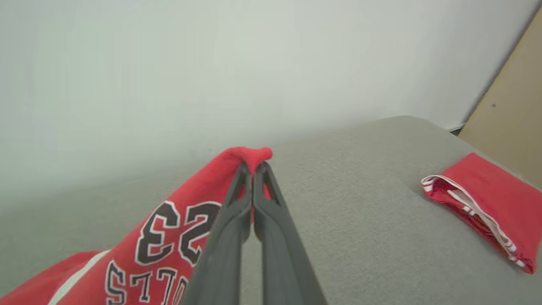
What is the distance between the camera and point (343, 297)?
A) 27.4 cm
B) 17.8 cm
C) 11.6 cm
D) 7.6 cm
A) 27.4 cm
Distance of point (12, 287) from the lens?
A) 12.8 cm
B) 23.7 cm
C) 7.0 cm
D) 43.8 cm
B) 23.7 cm
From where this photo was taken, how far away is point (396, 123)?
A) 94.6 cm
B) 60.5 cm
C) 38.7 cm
B) 60.5 cm
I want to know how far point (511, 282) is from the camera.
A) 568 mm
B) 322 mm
B) 322 mm
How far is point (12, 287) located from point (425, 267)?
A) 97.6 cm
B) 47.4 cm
B) 47.4 cm
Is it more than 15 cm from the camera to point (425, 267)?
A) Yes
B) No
A) Yes
